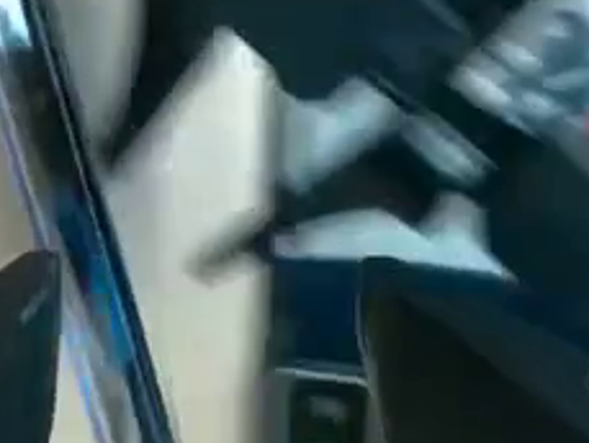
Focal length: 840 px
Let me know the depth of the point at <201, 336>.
It's about 35.7cm away.

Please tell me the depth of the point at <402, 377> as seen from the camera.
Roughly 9.7cm from the viewpoint.

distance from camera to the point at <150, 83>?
I'd say 23.0cm.

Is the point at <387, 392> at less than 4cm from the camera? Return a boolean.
False

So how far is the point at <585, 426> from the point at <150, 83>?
Roughly 18.0cm in a straight line.

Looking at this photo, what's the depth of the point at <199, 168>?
It's 34.9cm away.

